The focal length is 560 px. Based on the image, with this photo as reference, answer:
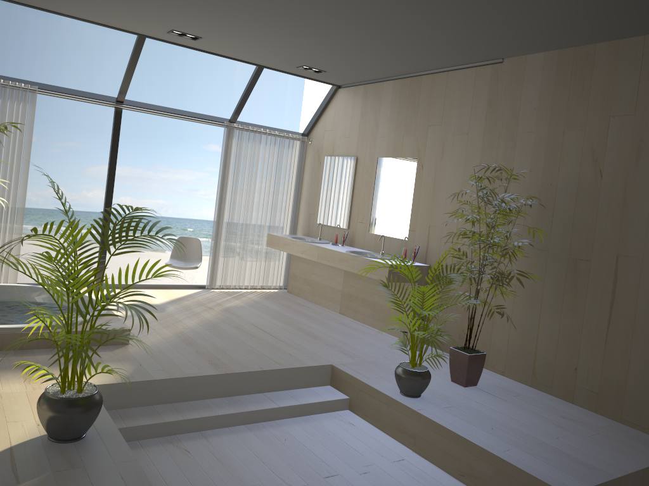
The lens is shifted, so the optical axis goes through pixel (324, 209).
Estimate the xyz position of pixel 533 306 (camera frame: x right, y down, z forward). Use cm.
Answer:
(170, 79, 458)

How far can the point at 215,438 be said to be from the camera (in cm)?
353

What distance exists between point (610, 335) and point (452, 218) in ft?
5.83

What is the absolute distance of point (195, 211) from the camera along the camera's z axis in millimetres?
16995

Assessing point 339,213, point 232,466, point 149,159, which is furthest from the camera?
point 149,159

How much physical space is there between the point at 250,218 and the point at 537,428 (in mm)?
4447

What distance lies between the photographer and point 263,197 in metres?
7.25

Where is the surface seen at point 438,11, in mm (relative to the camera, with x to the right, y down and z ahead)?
(819, -1426, 4041)

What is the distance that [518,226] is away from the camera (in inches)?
187

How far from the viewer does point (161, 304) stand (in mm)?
5893

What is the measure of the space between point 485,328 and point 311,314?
6.83 feet

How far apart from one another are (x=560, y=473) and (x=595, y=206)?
2.02m

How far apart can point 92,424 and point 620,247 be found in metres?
3.60

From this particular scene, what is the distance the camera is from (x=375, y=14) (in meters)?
4.27

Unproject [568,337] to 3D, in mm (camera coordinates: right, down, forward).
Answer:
(1874, 985, 4304)

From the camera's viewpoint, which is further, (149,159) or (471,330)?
(149,159)

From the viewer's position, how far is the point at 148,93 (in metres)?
16.3

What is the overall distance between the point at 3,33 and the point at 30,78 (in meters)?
1.22

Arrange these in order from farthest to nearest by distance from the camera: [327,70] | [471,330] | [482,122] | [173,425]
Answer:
[327,70], [482,122], [471,330], [173,425]

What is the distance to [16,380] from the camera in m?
3.42

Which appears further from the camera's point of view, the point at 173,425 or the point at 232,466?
the point at 173,425

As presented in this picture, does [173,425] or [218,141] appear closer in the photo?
[173,425]

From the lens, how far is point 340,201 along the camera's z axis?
688cm
